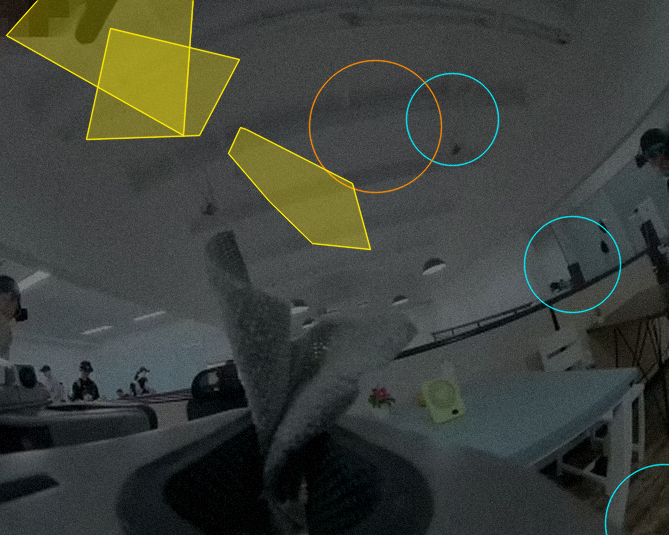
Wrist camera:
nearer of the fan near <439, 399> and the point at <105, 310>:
the fan near <439, 399>
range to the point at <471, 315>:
5.86 m
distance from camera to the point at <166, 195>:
2.67 m
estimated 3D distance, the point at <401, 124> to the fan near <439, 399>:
3.39 m
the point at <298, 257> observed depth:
5.49 m
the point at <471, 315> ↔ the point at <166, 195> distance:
6.88 m
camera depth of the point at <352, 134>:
3.07 m
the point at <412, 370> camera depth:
1.21 m
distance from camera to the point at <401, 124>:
3.11 m
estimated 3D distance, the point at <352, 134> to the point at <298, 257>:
3.08 m
